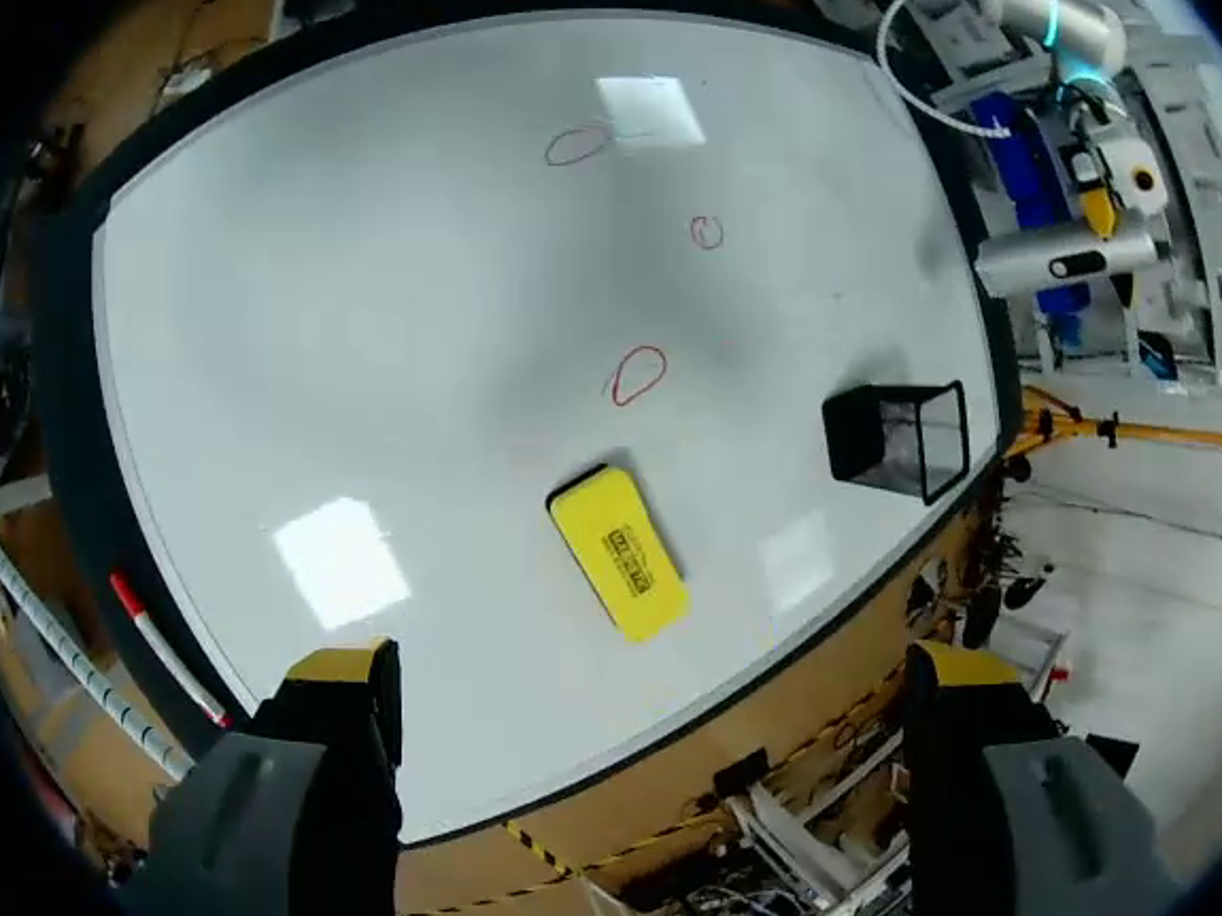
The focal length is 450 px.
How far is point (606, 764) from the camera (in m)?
0.30
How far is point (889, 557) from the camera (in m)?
0.41
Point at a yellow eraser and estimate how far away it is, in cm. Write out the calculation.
Position in the image: (602, 515)
Edge pixels: (584, 575), (658, 534)
Apparent size = √((658 − 584)² + (575 − 534)²) = 85 px
Real size ≈ 5.0 cm
Distance = focal length × real size ÷ apparent size = 450 × 5.0 ÷ 85 = 26.5 cm
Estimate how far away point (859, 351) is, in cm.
36.5
